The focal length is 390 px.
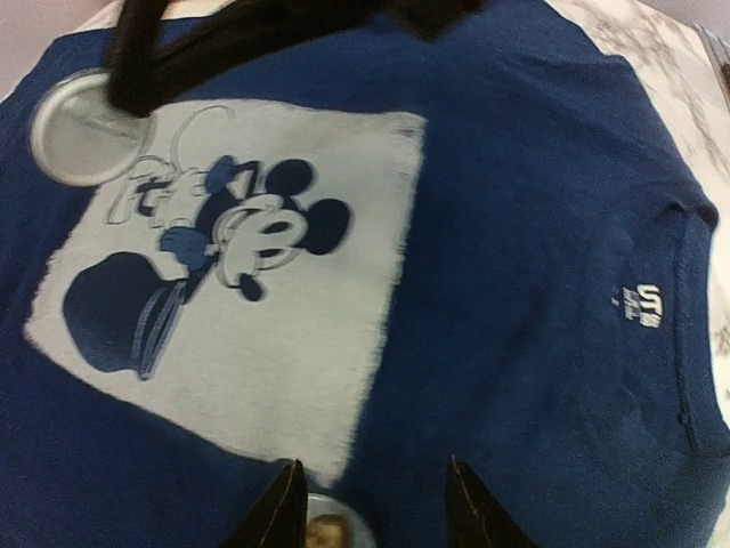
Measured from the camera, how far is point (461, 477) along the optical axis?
8.0 cm

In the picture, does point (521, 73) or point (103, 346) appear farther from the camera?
point (521, 73)

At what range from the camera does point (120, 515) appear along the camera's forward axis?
0.116m

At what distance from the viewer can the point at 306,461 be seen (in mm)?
129

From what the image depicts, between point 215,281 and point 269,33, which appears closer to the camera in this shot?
point 269,33

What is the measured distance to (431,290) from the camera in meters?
0.154

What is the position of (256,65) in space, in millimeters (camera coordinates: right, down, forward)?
(-78, -145, 224)

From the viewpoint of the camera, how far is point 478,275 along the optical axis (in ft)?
0.511

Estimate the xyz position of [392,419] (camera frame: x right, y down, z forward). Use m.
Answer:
(0.008, 0.050, 0.135)

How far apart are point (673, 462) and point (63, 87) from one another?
26.1cm

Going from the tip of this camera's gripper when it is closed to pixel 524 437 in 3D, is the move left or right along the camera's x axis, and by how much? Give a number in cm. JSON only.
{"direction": "right", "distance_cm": 5.6}

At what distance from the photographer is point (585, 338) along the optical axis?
0.142 meters

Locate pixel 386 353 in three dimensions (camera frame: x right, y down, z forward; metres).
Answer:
(0.005, 0.027, 0.145)

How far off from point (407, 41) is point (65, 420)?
0.299 meters

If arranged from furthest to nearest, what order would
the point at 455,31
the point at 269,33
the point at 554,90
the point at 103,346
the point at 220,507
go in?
1. the point at 455,31
2. the point at 554,90
3. the point at 103,346
4. the point at 220,507
5. the point at 269,33

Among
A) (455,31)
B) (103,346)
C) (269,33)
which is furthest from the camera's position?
(455,31)

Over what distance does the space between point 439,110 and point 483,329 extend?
12.5cm

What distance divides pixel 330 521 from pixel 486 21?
1.080 ft

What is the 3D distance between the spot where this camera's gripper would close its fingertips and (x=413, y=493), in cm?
4.0

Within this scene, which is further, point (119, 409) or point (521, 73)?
point (521, 73)

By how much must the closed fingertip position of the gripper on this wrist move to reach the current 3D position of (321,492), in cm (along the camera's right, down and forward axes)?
(-1.9, 2.3, 3.1)

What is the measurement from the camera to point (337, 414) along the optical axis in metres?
0.136

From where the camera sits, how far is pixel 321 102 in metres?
0.204

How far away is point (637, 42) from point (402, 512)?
1.361ft

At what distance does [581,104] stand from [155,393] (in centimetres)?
27.9

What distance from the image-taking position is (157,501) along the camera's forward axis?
0.120 meters

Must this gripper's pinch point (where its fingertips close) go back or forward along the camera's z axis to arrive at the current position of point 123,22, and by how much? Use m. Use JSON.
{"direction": "back", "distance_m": 0.023}
